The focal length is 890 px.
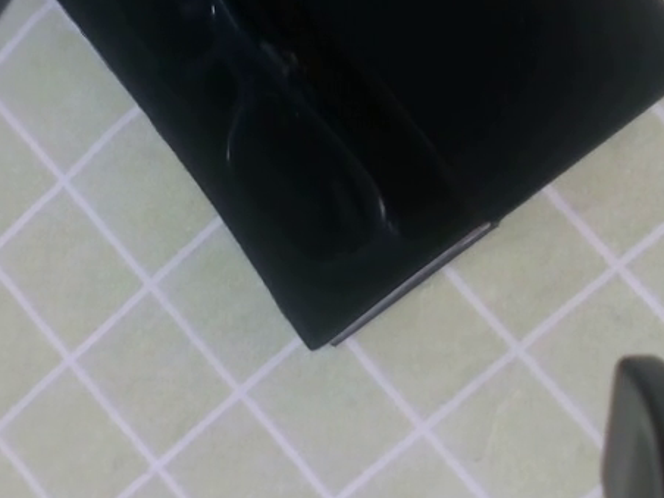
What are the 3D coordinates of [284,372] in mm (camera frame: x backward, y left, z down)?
(-290, 16, 40)

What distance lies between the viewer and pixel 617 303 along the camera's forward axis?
0.27 m

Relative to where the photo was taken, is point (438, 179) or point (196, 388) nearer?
point (438, 179)

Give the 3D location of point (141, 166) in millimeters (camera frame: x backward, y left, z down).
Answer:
(-300, 64, -28)

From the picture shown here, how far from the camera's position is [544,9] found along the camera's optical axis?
0.24 metres

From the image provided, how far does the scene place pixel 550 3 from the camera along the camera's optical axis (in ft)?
0.80

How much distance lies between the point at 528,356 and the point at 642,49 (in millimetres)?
96

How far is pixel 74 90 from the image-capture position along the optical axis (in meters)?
0.30

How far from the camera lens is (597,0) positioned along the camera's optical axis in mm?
242

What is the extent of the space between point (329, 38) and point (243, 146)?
0.04 metres

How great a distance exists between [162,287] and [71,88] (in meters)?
0.07

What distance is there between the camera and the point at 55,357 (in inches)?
12.07

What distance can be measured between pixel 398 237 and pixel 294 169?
1.42 inches

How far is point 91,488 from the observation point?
0.30 meters

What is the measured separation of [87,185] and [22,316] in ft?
0.17

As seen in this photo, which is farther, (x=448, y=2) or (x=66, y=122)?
(x=66, y=122)

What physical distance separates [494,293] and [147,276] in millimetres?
115

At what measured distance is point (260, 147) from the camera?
0.853 feet

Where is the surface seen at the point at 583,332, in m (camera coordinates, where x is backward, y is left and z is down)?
(-0.272, -0.077, 0.026)

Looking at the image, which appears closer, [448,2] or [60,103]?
[448,2]

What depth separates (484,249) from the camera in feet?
0.91
